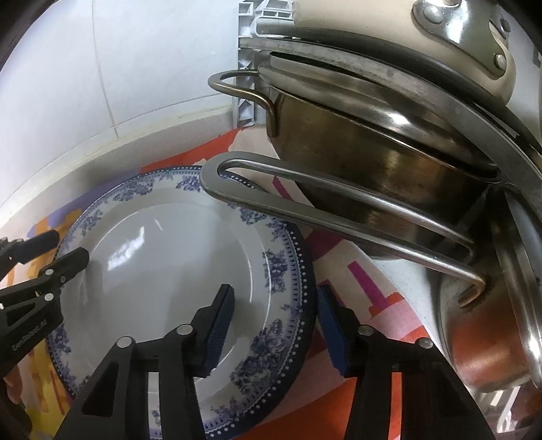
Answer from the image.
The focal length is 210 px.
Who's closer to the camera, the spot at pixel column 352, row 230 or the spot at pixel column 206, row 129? The spot at pixel column 352, row 230 is in front.
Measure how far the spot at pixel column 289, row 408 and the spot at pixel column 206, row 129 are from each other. That's roughly 243 mm.
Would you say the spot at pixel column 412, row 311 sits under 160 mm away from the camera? yes
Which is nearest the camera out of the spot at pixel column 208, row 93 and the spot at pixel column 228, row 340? The spot at pixel column 228, row 340 is nearer.
